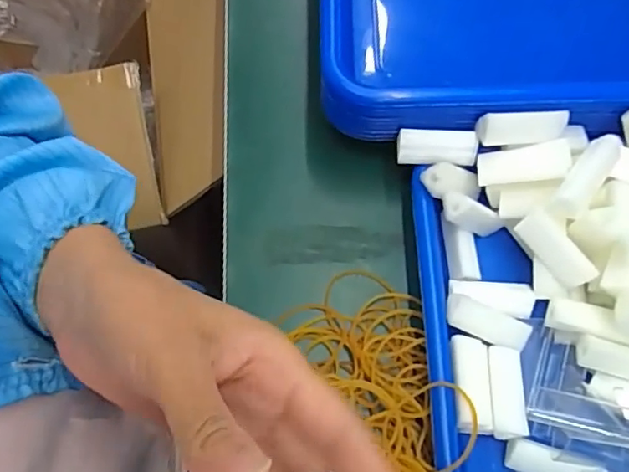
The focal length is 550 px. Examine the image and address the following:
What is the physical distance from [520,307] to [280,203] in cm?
15.6

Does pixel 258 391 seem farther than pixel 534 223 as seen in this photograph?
No

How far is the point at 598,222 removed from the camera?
11.45 inches

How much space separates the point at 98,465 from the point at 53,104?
0.223 m

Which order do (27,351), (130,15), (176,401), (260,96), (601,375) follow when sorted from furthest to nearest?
1. (130,15)
2. (260,96)
3. (601,375)
4. (27,351)
5. (176,401)

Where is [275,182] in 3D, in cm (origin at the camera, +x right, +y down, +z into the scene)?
(-2.6, -3.4, 36.2)

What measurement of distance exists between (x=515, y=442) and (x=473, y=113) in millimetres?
179

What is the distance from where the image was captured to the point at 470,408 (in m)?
0.275

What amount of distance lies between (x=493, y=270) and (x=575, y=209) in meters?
0.065

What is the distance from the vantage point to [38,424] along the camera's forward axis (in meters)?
0.236

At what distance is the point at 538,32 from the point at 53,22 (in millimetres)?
551

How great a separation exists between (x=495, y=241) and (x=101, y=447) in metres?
0.260

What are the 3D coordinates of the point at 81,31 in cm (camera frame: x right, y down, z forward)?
(-28.3, -24.7, 67.5)

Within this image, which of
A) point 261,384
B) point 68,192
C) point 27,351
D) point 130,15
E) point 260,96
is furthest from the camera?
point 130,15

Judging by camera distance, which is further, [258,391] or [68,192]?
[68,192]

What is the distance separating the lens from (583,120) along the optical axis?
32.9cm

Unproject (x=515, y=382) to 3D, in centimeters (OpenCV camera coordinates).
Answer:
(10.6, 7.8, 29.4)

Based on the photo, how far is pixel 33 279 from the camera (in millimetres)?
241

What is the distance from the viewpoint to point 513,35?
39.5cm

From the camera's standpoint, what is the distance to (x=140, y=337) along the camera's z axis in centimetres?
18.9

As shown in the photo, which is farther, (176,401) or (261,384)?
(261,384)

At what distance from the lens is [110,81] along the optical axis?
570 millimetres

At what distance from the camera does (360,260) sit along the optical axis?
0.342m
